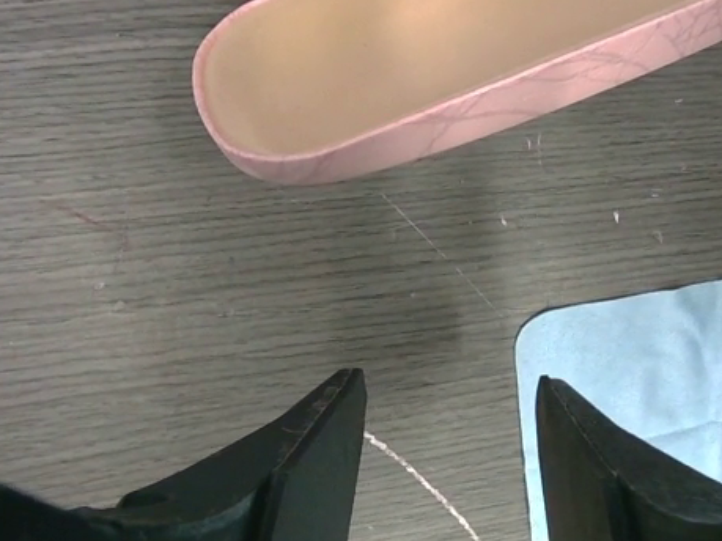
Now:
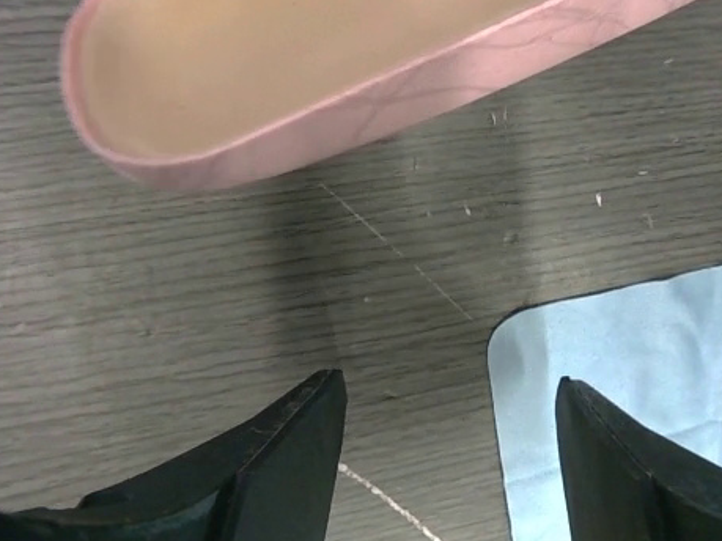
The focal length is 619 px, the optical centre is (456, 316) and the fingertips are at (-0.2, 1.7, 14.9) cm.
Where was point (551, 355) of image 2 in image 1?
[571, 353]
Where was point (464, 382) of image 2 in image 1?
[493, 374]
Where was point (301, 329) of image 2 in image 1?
[354, 318]
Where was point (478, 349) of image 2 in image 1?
[507, 344]
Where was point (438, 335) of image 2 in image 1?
[472, 330]
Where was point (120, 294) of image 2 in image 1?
[203, 280]
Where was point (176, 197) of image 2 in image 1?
[260, 198]
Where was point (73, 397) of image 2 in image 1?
[155, 368]
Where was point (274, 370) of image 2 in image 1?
[328, 353]
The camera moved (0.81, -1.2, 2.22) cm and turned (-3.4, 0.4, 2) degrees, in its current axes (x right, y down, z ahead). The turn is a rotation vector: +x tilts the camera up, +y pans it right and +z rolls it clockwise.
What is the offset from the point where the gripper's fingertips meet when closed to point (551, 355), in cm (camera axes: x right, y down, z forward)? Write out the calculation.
Match in image 1: (571, 353)
Lens distortion: small
Corrected for the turn = (571, 353) rotated by (3.4, -0.4, -2) degrees = (567, 312)
Parallax in y = 312 - 355 = -43 px
Pixels from centre = 312 - 316 = -4 px
Depth = (focal length * move down - pixels from centre * move ahead) / parallax = (619 * (-1.2) - (-4) * 2.22) / (-43) = (-742.8 - (-8.88)) / (-43) = -733.92 / (-43) = 17.1 cm
Right of the camera = (x - centre x) * depth / focal length = (551 - 456) * 17.1 / 619 = 2.6 cm
Down from the camera = (y - centre y) * depth / focal length = (355 - 316) * 17.1 / 619 = 1.1 cm
From the fingertips = (right, down, depth) - fingertips = (2.6, 1.1, 17.1) - (-0.2, 1.7, 14.9) = (2.8, -0.6, 2.2) cm
Is that point where the fingertips would close? no
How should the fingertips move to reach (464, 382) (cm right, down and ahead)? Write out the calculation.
Match in image 1: (493, 374)
Lens distortion: small
Corrected for the turn = (493, 374) rotated by (3.4, -0.4, -2) degrees = (490, 336)
Parallax in y = 336 - 382 = -46 px
Pixels from centre = 336 - 316 = 20 px
Depth = (focal length * move down - pixels from centre * move ahead) / parallax = (619 * (-1.2) - 20 * 2.22) / (-46) = (-742.8 - 44.4) / (-46) = -787.2 / (-46) = 17.1 cm
Right of the camera = (x - centre x) * depth / focal length = (464 - 456) * 17.1 / 619 = 0.2 cm
Down from the camera = (y - centre y) * depth / focal length = (382 - 316) * 17.1 / 619 = 1.8 cm
From the fingertips = (right, down, depth) - fingertips = (0.2, 1.8, 17.1) - (-0.2, 1.7, 14.9) = (0.4, 0.1, 2.2) cm
Is that point where the fingertips would close? maybe
